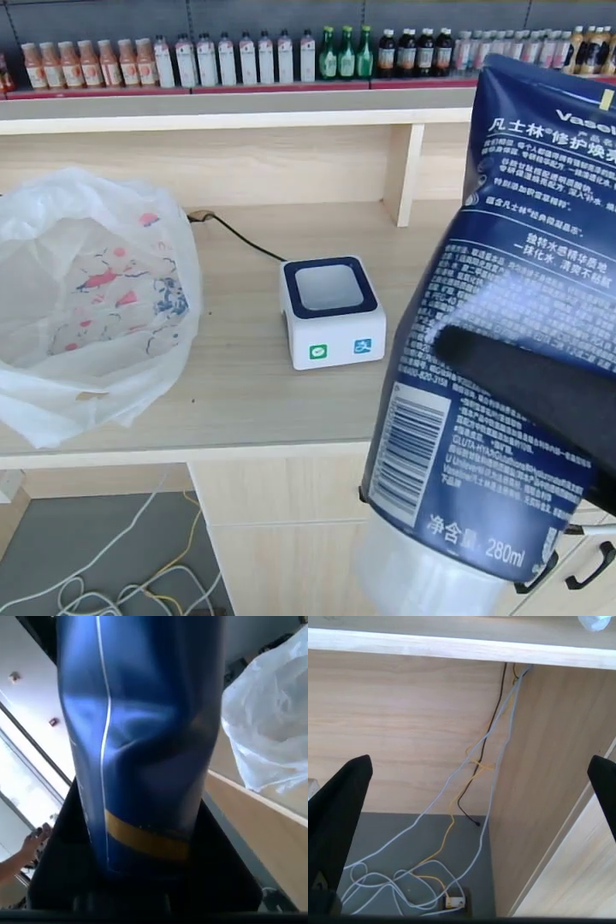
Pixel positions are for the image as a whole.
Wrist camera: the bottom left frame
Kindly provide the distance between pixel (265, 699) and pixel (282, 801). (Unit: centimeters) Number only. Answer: 20.9
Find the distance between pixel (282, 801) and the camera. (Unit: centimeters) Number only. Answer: 41.4
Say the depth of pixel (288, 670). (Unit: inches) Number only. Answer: 21.1
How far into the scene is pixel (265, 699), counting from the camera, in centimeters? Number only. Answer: 53.6
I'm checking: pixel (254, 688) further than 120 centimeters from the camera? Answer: no
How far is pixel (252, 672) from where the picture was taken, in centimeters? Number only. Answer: 51.0
